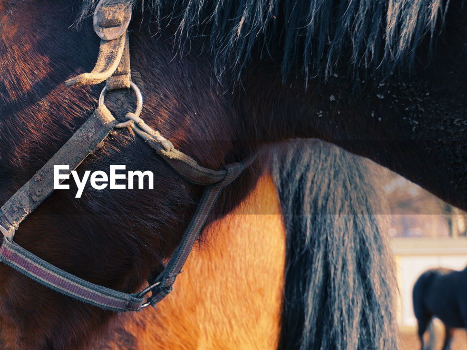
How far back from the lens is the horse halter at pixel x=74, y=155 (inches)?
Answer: 37.1 in
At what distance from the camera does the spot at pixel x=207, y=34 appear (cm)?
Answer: 93.9 cm
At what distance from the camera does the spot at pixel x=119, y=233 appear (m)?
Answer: 0.983 m
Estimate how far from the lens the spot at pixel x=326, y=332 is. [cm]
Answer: 131.7 cm
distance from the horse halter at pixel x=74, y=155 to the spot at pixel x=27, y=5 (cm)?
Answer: 17.3 cm
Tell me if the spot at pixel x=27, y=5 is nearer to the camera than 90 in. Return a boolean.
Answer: true
